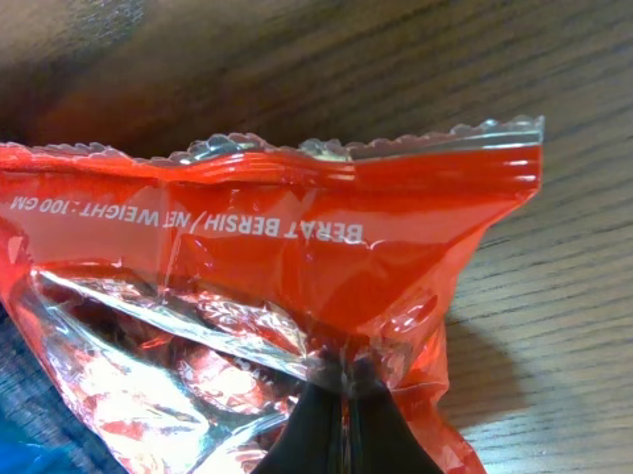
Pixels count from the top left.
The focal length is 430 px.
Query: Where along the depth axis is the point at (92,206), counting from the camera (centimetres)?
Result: Approximately 8.8 centimetres
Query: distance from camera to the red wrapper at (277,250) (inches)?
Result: Approximately 3.1 inches
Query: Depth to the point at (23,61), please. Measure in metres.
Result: Approximately 0.085 metres
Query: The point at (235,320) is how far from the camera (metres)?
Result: Approximately 0.082 metres
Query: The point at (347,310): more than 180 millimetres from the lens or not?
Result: No
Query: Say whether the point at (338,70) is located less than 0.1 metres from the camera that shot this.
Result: Yes
